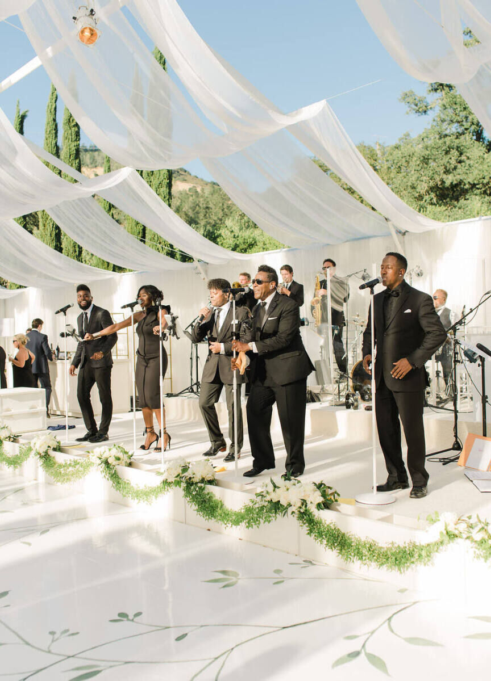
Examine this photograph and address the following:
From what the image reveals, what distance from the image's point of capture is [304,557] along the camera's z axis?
11.1ft

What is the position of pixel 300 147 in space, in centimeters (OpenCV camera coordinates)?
(61, -213, 677)

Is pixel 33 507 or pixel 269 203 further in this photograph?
pixel 269 203

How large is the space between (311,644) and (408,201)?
19.4 metres

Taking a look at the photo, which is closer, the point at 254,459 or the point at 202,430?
the point at 254,459

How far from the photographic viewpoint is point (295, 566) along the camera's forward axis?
3256 millimetres

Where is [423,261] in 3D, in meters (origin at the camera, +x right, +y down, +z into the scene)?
(2.58, -1.14, 8.90)

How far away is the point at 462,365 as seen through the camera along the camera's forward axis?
7301 mm

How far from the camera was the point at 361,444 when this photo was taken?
638cm

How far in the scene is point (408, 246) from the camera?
904 centimetres

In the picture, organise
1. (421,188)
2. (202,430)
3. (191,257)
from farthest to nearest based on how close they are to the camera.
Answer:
(421,188)
(191,257)
(202,430)

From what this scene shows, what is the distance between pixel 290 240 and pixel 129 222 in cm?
958

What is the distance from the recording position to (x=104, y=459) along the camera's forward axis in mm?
4801

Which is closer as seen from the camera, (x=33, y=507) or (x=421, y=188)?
(x=33, y=507)

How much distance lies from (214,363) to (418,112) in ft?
58.4

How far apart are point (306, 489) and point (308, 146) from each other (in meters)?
3.94

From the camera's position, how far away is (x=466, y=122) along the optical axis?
18.9 metres

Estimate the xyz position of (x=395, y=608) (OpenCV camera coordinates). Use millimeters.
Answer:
(662, 1185, 2709)

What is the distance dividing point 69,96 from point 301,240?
483cm

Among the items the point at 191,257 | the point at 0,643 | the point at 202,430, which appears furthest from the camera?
the point at 191,257

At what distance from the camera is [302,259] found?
10.4 meters

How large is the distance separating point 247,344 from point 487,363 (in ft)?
8.37

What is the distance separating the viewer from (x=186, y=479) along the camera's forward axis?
161 inches
